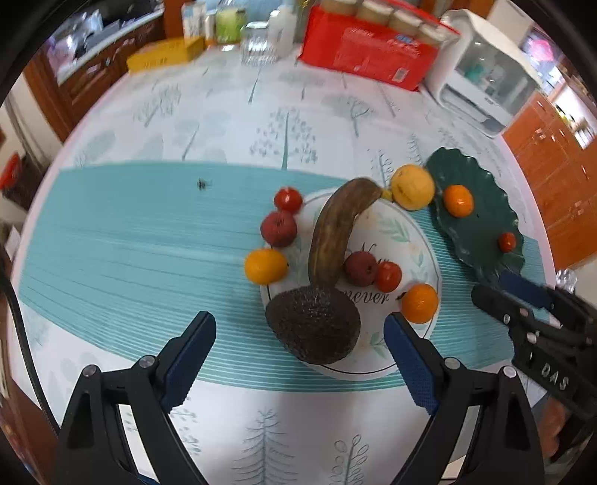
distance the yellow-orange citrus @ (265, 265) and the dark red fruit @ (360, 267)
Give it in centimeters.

8.2 cm

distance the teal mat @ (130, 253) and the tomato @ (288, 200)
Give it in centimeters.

17.5 cm

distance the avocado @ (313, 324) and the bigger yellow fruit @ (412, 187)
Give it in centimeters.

18.1 cm

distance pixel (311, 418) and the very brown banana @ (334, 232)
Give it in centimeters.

17.1 cm

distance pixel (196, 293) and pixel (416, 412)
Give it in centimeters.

25.9 cm

